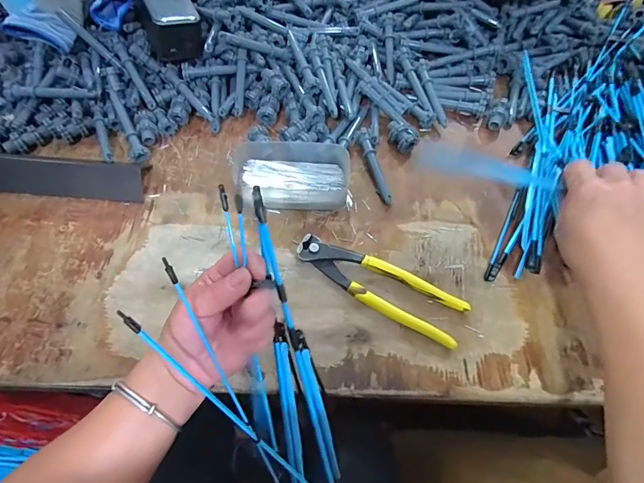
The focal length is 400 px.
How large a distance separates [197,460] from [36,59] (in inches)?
19.88

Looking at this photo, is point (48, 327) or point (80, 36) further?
point (80, 36)

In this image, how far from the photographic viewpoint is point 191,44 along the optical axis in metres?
0.457

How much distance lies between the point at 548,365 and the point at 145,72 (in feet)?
1.766

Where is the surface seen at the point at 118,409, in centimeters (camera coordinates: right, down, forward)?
(-15.3, 12.6, 29.2)

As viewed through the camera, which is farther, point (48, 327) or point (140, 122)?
point (140, 122)

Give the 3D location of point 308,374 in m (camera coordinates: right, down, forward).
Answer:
(-0.011, 0.106, 0.316)

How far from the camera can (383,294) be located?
1.263 feet

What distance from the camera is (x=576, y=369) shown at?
14.18 inches

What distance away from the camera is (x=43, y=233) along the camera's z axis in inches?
15.28

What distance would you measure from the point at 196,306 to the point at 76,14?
0.414m

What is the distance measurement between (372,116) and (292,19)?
0.599 feet

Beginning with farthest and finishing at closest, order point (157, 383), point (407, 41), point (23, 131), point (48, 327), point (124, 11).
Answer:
1. point (407, 41)
2. point (124, 11)
3. point (23, 131)
4. point (48, 327)
5. point (157, 383)

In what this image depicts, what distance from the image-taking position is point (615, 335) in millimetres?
278

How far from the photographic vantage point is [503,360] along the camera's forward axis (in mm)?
360

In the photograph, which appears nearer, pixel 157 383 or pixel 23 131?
pixel 157 383

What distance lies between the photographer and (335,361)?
349 mm

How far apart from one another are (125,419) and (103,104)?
0.356 m

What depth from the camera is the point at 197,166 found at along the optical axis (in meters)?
0.438

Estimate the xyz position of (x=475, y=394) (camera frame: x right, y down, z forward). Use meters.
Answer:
(0.130, 0.130, 0.346)

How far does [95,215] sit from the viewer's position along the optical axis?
15.70 inches

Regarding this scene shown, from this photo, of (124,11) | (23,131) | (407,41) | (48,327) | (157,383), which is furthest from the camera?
(407,41)

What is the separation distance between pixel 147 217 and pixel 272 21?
30.6cm
